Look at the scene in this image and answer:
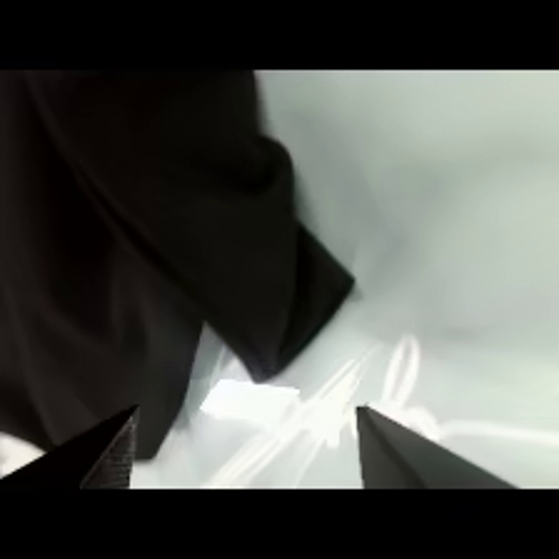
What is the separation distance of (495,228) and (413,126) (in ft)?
0.115

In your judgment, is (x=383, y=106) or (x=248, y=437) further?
(x=248, y=437)

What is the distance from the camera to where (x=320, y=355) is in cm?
20.5

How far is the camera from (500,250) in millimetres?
154

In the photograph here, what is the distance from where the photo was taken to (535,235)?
148 millimetres

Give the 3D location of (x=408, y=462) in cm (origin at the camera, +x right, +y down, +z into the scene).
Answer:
(4.3, 4.0, 15.0)

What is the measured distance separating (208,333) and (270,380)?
32 millimetres

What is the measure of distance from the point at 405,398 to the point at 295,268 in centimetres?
5.7

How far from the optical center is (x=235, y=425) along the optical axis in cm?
24.8

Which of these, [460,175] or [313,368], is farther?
[313,368]

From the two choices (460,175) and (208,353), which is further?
(208,353)

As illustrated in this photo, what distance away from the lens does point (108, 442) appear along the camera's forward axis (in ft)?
0.529

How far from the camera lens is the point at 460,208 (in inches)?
6.13

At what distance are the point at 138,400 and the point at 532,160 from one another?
0.193 meters

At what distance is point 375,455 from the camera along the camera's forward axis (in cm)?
17.5

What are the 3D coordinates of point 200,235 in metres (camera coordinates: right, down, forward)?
(-0.015, -0.026, 0.202)

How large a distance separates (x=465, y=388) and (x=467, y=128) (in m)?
0.078

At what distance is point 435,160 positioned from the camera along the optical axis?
0.507ft

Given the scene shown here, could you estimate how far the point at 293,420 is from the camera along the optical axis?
22.6 centimetres

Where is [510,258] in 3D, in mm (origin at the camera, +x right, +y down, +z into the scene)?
(72, -14, 153)

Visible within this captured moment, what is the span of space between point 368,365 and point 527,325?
0.053 meters
